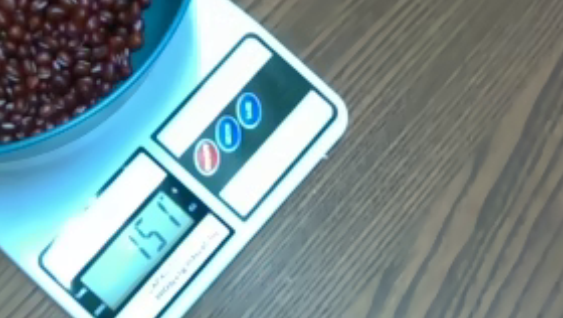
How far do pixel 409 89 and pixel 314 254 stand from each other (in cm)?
9.3

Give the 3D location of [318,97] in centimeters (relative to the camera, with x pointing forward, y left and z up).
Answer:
(30.6, -1.5, 2.7)

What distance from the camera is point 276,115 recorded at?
0.982ft

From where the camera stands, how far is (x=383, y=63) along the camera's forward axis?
334 mm

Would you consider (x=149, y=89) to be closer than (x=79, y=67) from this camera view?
No

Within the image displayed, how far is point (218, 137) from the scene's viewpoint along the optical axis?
0.291 m

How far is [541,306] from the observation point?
1.032 ft

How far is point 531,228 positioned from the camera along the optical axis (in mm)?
324

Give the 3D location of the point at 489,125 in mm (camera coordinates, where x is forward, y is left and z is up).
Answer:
(334, -95, 15)

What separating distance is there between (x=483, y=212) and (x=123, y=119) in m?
0.170

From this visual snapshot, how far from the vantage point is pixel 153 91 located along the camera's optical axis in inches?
11.33

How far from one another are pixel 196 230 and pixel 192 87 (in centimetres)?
6.4

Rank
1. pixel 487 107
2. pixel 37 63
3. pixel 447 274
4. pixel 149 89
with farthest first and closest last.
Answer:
pixel 487 107 → pixel 447 274 → pixel 149 89 → pixel 37 63

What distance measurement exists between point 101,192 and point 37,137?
7.9 centimetres

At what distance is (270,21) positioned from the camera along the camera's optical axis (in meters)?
0.330

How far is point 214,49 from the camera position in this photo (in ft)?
0.979

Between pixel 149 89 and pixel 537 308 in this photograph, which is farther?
pixel 537 308

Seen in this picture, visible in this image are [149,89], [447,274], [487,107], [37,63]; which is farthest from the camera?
[487,107]

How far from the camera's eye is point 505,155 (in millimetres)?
331

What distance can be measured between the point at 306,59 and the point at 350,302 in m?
0.117

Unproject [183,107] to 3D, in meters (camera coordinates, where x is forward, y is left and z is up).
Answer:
(0.289, 0.044, 0.023)

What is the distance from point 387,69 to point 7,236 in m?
0.195

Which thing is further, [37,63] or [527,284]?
[527,284]
